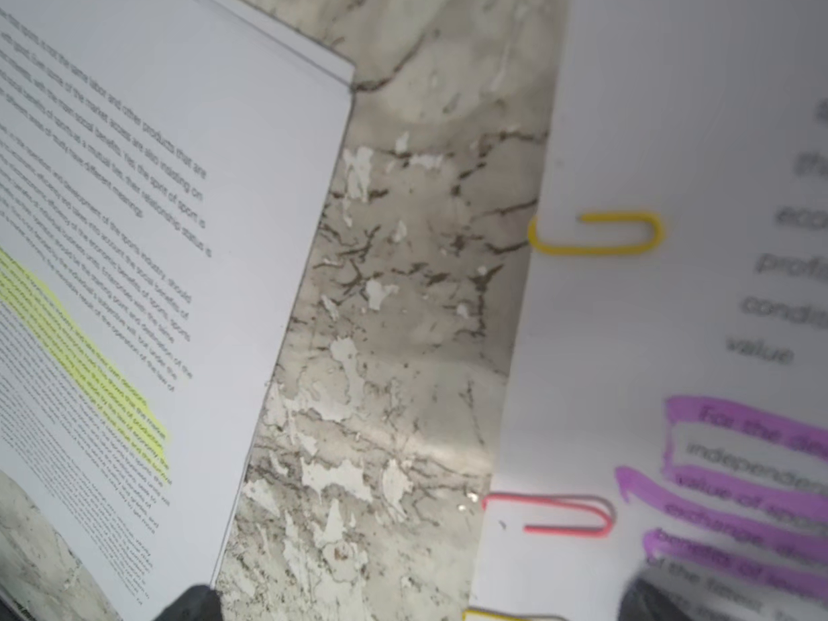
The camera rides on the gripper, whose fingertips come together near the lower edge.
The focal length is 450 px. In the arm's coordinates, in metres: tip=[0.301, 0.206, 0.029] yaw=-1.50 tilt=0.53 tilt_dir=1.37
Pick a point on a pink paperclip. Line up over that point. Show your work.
Pink paperclip: pixel (553, 513)
Going straight down, the gripper lands at: (458, 539)
Offset right in the image ≈ 0.022 m
Offset up in the image ≈ 0.016 m
Image right, in the arm's axes = (cos(yaw), sin(yaw)) = (cos(-1.50), sin(-1.50)) = (0.071, -0.997)
Image up, in the arm's axes = (-sin(yaw), cos(yaw)) = (0.997, 0.071)
Move = offset right × image right + offset up × image up = 0.022 × (0.071, -0.997) + 0.016 × (0.997, 0.071) = (0.018, -0.021) m
Target = tip + move = (0.301, 0.206) + (0.018, -0.021) = (0.319, 0.185) m
Length of the move = √(0.018² + (-0.021)²) = 0.028 m
Already lined up (within 0.02 m)? 0.028 ≥ 0.02, so no
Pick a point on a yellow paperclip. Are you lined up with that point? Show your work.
Yellow paperclip: pixel (594, 233)
Going straight down, the gripper lands at: (458, 539)
Offset right in the image ≈ 0.024 m
Offset up in the image ≈ 0.072 m
Image right, in the arm's axes = (cos(yaw), sin(yaw)) = (cos(-1.50), sin(-1.50)) = (0.071, -0.997)
Image up, in the arm's axes = (-sin(yaw), cos(yaw)) = (0.997, 0.071)
Move = offset right × image right + offset up × image up = 0.024 × (0.071, -0.997) + 0.072 × (0.997, 0.071) = (0.073, -0.019) m
Target = tip + move = (0.301, 0.206) + (0.073, -0.019) = (0.374, 0.187) m
Length of the move = √(0.073² + (-0.019)²) = 0.075 m
Lined up (within 0.02 m)? 0.075 ≥ 0.02, so no
